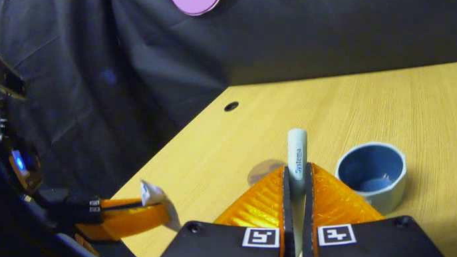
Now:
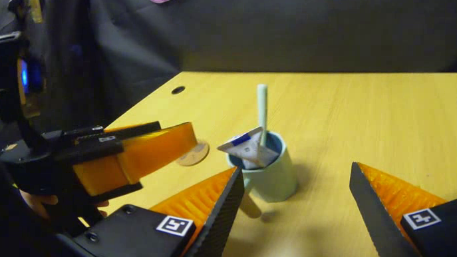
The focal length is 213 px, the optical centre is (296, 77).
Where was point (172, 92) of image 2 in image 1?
[225, 109]
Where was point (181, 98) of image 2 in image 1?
[238, 114]
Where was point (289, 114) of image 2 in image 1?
[369, 119]
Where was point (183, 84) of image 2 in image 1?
[236, 100]
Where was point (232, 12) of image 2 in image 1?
[284, 16]
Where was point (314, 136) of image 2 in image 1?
[407, 139]
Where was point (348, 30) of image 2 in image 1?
[412, 23]
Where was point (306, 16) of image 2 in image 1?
[367, 12]
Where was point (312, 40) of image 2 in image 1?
[376, 37]
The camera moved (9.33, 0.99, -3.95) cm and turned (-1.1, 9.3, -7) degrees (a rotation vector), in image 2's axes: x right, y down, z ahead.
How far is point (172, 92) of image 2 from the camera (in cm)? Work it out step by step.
Match in image 1: (225, 109)
Lens distortion: too large to triangulate
Depth by eye ≈ 71.2 cm
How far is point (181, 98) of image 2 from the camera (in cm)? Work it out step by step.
Match in image 1: (238, 114)
Lens distortion: too large to triangulate
Depth by eye ≈ 65.6 cm
